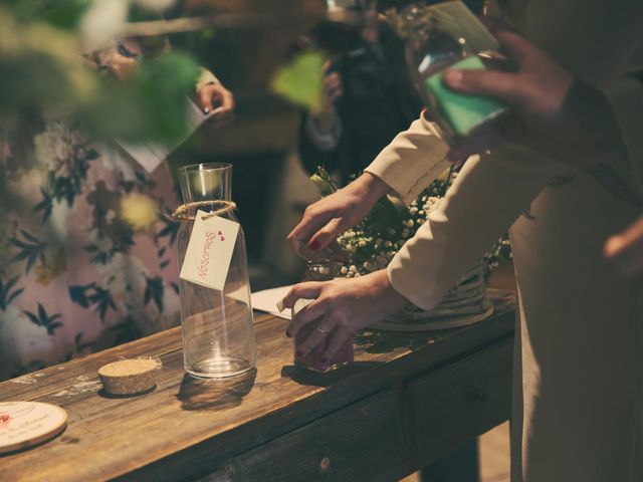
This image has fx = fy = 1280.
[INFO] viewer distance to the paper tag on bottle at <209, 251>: 162 cm.
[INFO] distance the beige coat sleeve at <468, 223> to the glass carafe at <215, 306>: 38 cm.
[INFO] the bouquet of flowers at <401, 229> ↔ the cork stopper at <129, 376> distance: 45 cm.
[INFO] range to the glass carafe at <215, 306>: 167 cm.
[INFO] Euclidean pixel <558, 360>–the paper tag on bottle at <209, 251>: 45 cm.
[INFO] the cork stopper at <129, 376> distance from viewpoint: 160 cm.
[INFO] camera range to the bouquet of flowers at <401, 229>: 182 cm.
